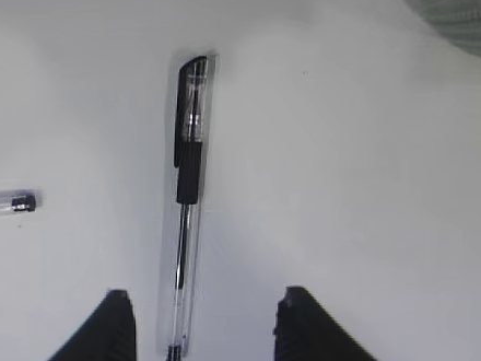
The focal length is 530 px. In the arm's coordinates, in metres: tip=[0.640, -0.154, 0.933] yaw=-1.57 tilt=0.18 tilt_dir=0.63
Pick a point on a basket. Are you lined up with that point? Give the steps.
Basket: pixel (467, 6)
Where the gripper would land: (226, 163)
Offset right in the image: about 0.075 m
Offset up in the image: about 0.067 m
Image right, in the arm's axes = (cos(yaw), sin(yaw)) = (cos(-1.57), sin(-1.57)) = (0.001, -1.000)
Image up, in the arm's axes = (-sin(yaw), cos(yaw)) = (1.000, 0.001)
Move = offset right * image right + offset up * image up = 0.075 * (0.001, -1.000) + 0.067 * (1.000, 0.001) = (0.067, -0.075) m
Goal = tip + move = (0.640, -0.154) + (0.067, -0.075) = (0.707, -0.229) m
Length of the move = sqrt(0.067^2 + (-0.075)^2) = 0.101 m
Lined up (within 0.02 m)? 0.101 >= 0.02, so no
